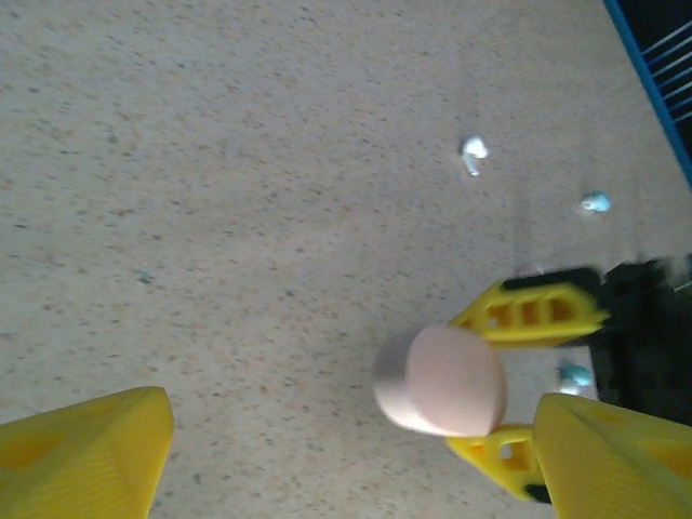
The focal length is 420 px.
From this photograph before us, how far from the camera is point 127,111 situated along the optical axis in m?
0.215

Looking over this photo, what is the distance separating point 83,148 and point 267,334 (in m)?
0.127

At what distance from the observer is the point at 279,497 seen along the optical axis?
0.650ft

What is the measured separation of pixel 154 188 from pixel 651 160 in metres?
0.554

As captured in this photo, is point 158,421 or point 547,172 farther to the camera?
point 547,172

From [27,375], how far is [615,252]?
18.06 inches

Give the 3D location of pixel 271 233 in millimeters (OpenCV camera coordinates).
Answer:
(-41, -14, 235)

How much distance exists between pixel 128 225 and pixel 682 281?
0.238 meters

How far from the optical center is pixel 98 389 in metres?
0.176

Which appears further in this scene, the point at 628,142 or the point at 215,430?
the point at 628,142

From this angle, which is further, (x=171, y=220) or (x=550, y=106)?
(x=550, y=106)

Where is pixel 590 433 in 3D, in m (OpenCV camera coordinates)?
(0.042, 0.030, 0.072)

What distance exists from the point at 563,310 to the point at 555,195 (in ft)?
0.818

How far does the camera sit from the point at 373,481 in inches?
8.77

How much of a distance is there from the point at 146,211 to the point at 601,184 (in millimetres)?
427

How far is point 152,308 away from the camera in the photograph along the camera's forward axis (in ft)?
0.640

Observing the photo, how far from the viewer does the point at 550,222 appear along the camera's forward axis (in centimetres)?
36.6

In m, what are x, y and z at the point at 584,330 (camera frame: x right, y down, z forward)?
(0.091, 0.027, 0.160)

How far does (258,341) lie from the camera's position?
215 mm

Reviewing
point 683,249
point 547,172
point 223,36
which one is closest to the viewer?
point 223,36

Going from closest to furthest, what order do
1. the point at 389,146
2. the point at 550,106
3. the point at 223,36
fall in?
1. the point at 223,36
2. the point at 389,146
3. the point at 550,106

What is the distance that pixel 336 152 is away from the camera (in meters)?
0.273

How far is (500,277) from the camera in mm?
315
